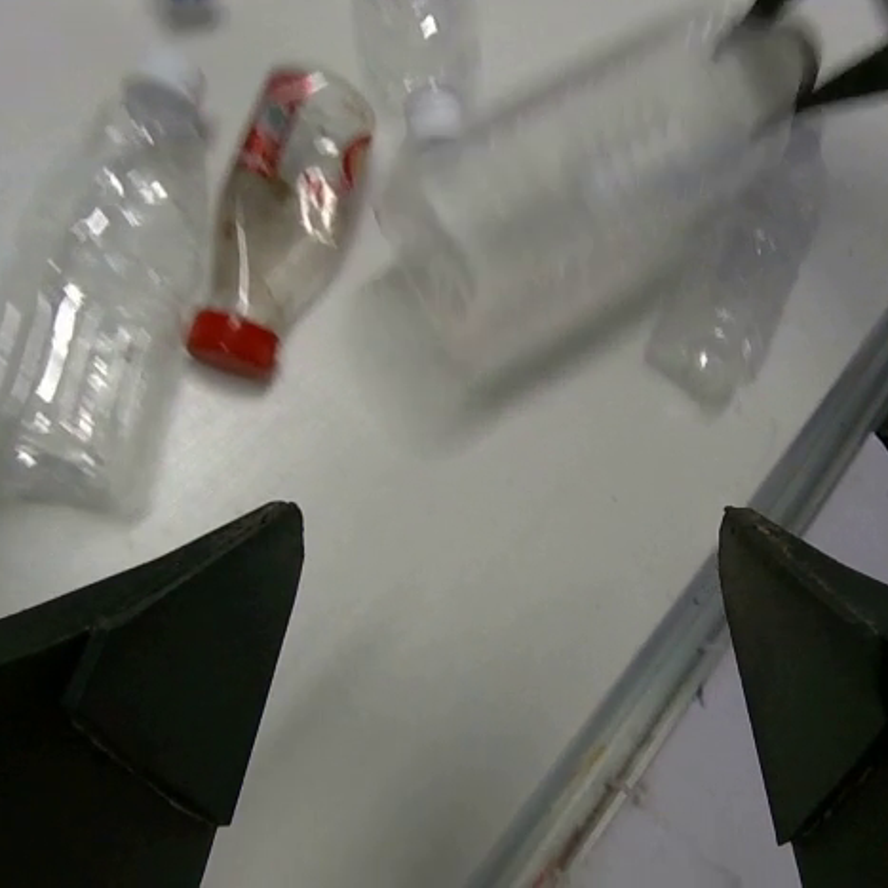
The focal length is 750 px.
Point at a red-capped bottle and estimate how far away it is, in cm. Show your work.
Position in the image: (291, 187)
Endpoints: (240, 375), (330, 73)
Size in the image = sqrt((330 - 240)**2 + (375 - 73)**2) = 315 px
Physical size ~ 15.5 cm
Distance = focal length * physical size / size in the image = 750 * 15.5 / 315 = 36.9 cm
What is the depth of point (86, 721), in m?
0.080
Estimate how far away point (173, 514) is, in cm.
34.0
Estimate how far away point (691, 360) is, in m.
0.468
